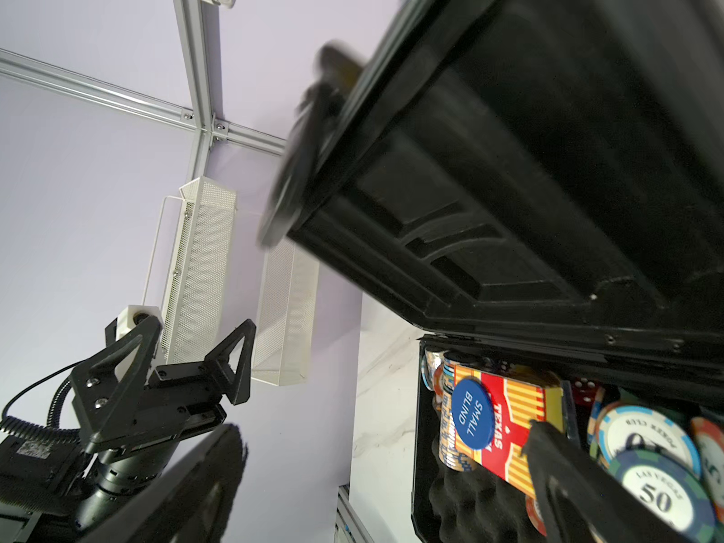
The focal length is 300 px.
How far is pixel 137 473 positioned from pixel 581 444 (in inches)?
14.60

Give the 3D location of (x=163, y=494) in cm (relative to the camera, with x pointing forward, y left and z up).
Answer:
(7.1, 4.4, -4.6)

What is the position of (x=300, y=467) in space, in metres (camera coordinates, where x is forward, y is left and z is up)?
(0.707, 0.137, -0.413)

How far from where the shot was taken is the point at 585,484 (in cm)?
6.6

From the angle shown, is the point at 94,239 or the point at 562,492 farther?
the point at 94,239

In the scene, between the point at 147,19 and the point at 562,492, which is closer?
the point at 562,492

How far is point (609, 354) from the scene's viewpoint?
0.17 meters

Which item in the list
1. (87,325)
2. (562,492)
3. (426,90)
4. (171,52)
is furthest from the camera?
(87,325)

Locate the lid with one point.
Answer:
[539, 197]

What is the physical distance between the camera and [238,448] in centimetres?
10.1

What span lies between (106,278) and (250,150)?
37.6cm

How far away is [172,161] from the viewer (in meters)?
0.67

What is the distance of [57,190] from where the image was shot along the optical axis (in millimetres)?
601

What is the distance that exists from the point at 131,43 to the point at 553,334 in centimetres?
72.3

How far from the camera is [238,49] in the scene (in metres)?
0.51

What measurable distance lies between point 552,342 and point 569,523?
0.15 m

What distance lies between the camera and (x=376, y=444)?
0.59 meters

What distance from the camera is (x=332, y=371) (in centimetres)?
75.0
